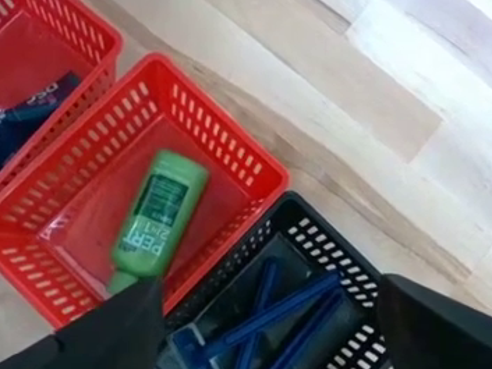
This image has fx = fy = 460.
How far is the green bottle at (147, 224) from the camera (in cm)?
28.4
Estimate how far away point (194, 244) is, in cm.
30.9
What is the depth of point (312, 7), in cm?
33.5
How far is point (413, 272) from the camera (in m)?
0.317
